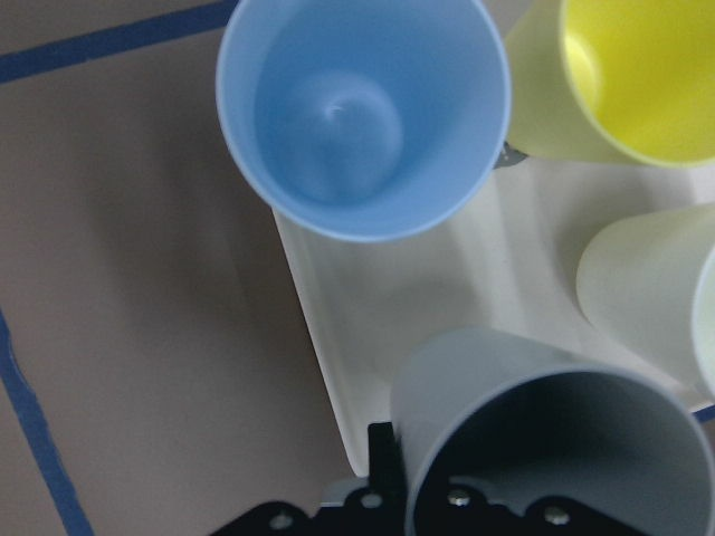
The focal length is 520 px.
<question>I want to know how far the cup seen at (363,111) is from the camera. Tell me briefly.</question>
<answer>Maybe 209 mm.</answer>
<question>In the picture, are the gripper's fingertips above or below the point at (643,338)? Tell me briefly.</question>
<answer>The gripper's fingertips appear below the point at (643,338) in the picture.</answer>
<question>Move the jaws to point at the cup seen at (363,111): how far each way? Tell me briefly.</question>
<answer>Approximately 12 mm to the left and 115 mm up.</answer>
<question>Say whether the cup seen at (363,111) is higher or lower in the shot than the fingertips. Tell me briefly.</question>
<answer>The cup seen at (363,111) is higher in the shot.</answer>
